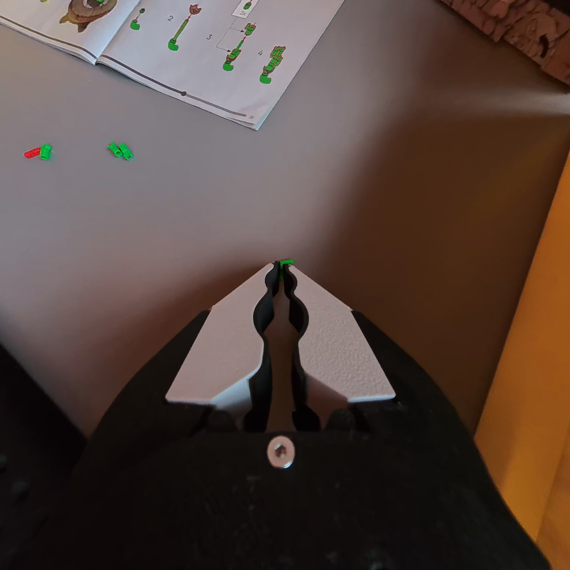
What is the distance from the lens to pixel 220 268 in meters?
0.170

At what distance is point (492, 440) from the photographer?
0.111 metres

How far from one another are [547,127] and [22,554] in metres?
0.397

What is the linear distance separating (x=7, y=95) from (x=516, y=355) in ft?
1.559

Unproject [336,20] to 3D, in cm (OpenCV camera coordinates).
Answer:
(4.3, -22.0, 19.9)

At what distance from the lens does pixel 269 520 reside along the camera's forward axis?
4.1 centimetres

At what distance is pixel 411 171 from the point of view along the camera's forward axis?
16.3cm

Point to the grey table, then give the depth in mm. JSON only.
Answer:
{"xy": [215, 215], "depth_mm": 179}

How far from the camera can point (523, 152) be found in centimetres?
15.3

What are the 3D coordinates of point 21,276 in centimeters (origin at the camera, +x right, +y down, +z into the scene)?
(-21.5, -0.7, 19.5)

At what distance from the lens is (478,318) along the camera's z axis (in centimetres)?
13.8

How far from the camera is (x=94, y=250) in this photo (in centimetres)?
18.9

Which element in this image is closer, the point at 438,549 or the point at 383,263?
the point at 438,549

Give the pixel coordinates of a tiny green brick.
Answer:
(286, 262)

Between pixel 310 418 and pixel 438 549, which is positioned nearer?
pixel 438 549

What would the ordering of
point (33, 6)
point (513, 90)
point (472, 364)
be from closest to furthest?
point (472, 364)
point (513, 90)
point (33, 6)

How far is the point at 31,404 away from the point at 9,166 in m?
0.218

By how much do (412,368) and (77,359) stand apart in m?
0.214

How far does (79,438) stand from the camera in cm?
15.7
